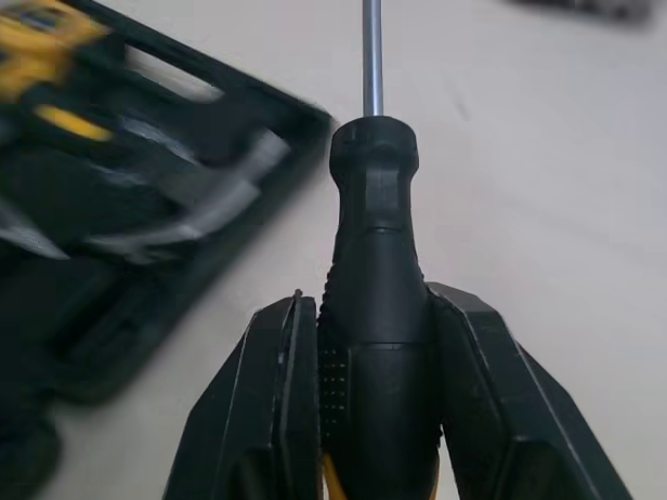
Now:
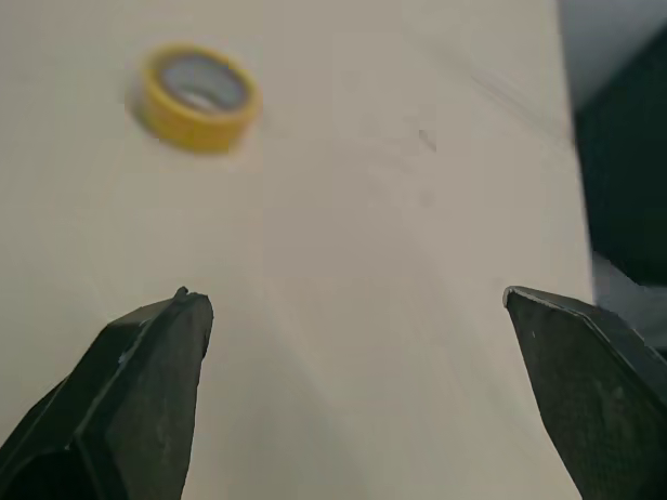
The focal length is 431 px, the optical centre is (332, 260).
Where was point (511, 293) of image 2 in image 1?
on the gripper
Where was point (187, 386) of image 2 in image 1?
on the gripper
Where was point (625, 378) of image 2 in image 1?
on the gripper
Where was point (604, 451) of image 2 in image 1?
on the gripper
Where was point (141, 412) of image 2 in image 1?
on the gripper
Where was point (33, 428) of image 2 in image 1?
on the gripper
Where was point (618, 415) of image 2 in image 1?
on the gripper
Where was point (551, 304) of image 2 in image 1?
on the gripper
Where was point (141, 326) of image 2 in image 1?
on the gripper
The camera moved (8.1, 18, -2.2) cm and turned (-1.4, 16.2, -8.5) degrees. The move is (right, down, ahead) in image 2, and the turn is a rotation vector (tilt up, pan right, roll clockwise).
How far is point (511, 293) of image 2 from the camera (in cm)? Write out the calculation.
In image 1: it moves with the camera, so can't triangulate
Depth by eye ~ 10.0 cm
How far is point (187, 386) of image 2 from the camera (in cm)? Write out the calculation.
In image 1: it moves with the camera, so can't triangulate
Depth by eye ~ 8.3 cm
